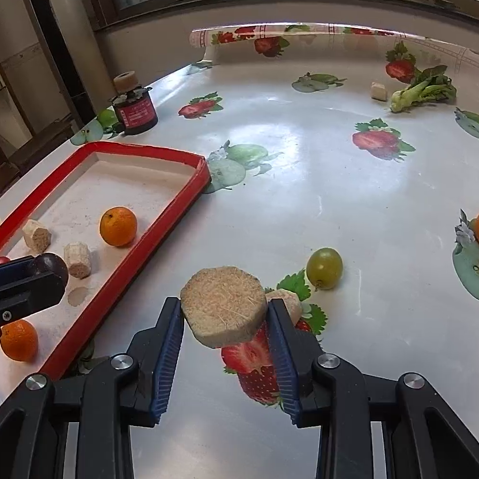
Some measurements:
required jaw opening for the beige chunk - 32 mm.
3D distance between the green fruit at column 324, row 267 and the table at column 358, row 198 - 97 mm.
